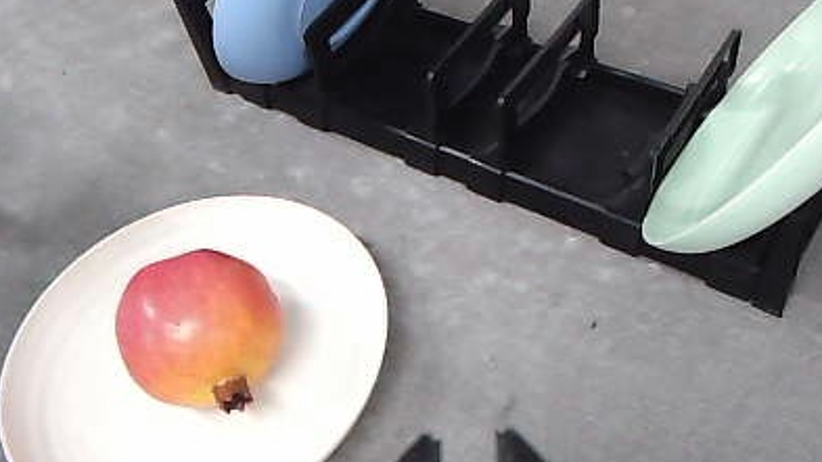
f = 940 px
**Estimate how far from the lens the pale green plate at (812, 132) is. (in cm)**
about 36.2 centimetres

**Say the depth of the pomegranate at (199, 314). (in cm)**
about 45.7 centimetres

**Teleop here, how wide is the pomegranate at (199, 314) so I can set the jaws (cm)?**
about 8.0 centimetres

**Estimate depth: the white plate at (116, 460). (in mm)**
about 474 millimetres

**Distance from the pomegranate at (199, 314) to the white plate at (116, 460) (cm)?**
about 8.9 centimetres

